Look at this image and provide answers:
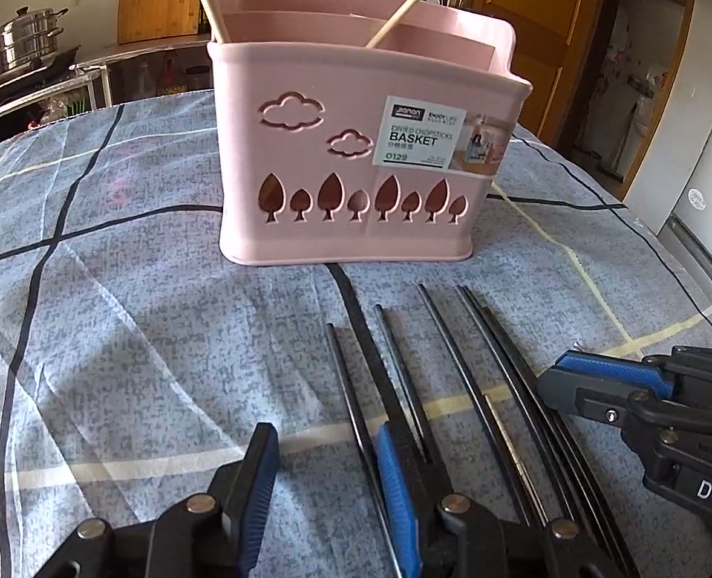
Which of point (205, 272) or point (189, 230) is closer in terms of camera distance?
point (205, 272)

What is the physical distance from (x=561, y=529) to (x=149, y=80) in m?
1.482

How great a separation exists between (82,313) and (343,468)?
13.5 cm

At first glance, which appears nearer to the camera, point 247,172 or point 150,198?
point 247,172

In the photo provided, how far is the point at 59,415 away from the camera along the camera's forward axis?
10.2cm

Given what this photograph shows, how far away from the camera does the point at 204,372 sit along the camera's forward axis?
131 mm

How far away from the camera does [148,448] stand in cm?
10.4

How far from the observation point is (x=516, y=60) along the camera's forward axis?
4.055 feet

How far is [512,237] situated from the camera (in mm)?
236

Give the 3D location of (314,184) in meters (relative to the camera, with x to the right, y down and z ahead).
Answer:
(-0.018, -0.048, 0.165)

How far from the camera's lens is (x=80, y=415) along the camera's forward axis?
0.345ft

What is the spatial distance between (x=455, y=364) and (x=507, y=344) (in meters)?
0.033

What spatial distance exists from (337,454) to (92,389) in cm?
9.8

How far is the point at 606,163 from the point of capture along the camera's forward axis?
2.977 m

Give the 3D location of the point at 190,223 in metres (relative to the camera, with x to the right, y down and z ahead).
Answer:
(-0.093, -0.040, 0.195)

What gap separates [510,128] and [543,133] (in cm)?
178.6

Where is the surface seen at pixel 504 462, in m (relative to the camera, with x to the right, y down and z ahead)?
(0.058, 0.063, 0.122)

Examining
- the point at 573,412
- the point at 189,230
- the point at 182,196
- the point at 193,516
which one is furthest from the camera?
the point at 182,196

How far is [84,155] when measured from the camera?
0.259 metres

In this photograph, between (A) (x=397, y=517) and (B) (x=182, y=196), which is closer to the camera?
(A) (x=397, y=517)

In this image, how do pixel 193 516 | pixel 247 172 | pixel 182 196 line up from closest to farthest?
pixel 193 516 → pixel 247 172 → pixel 182 196

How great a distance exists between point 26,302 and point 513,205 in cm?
33.3

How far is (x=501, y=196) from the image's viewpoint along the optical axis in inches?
11.09
